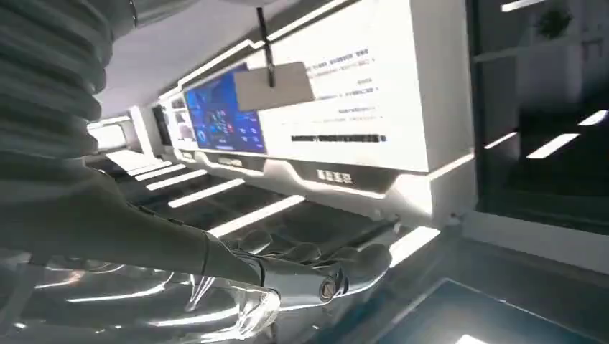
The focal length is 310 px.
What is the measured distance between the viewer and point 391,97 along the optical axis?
2954 millimetres

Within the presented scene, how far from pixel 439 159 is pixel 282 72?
217.4 cm

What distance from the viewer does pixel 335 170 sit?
3.795 m

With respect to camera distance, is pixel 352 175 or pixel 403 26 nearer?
pixel 403 26

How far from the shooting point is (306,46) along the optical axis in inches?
143.10

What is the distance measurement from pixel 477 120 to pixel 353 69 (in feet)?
4.614

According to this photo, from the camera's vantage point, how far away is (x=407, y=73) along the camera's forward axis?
9.088 ft

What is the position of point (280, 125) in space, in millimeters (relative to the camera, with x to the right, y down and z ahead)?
(-350, -698, 4385)

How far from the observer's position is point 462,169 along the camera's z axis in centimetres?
313.6

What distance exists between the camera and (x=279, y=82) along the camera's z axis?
4.125 ft

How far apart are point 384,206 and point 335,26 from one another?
6.494 feet

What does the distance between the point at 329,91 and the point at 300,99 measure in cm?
241.1

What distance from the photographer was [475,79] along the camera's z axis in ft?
10.273

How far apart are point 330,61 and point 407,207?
1.763 meters

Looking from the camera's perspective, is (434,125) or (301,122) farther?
(301,122)

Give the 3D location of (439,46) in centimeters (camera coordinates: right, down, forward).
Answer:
(122.1, -117.3, 281.4)

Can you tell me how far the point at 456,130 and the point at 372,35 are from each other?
1235 mm

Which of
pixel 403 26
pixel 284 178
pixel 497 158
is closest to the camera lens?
pixel 403 26

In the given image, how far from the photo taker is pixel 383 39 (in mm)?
2857

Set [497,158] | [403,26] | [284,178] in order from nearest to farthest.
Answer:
[403,26] → [497,158] → [284,178]

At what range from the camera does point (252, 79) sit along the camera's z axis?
1260mm

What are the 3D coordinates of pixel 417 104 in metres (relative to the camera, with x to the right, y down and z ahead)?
(1.006, -0.631, 2.777)

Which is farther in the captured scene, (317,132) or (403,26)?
(317,132)
